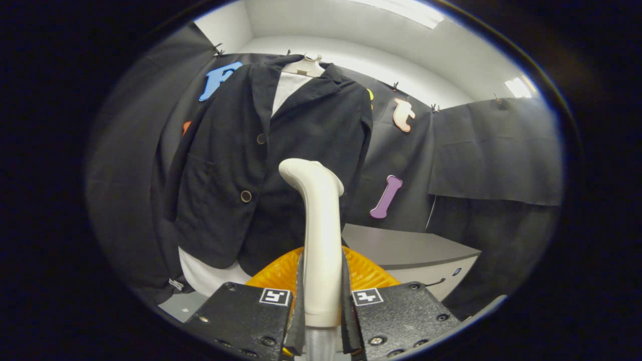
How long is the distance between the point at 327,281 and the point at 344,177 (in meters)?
0.256

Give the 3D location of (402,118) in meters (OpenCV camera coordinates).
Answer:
(0.504, -0.486, 0.894)

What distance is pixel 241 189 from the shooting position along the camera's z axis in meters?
0.263

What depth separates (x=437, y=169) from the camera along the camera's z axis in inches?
34.54

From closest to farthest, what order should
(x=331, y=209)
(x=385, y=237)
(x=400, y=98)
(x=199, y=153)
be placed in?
(x=331, y=209), (x=199, y=153), (x=385, y=237), (x=400, y=98)

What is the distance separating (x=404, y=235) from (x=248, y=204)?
1.676 feet

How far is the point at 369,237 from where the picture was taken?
417 mm

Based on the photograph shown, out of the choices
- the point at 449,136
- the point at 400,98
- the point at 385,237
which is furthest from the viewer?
the point at 400,98

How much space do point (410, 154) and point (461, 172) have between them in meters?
0.367

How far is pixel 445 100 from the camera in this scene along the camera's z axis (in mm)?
1009

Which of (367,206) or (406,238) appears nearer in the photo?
(406,238)

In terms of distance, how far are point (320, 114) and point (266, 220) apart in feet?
0.899

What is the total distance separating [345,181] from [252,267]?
0.924 ft

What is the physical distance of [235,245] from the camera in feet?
0.817

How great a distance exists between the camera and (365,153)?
0.379 m

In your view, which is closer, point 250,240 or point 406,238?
point 250,240

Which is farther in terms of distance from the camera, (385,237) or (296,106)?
(385,237)

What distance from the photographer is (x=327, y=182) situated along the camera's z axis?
154mm

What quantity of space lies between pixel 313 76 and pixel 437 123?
41.35 inches

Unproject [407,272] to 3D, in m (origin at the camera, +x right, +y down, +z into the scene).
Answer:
(0.169, 0.212, 0.250)

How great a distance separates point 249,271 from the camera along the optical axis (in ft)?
0.828

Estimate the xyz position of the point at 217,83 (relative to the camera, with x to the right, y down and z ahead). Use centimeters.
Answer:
(-64.8, -67.8, 60.5)

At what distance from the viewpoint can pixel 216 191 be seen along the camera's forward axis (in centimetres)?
25.0
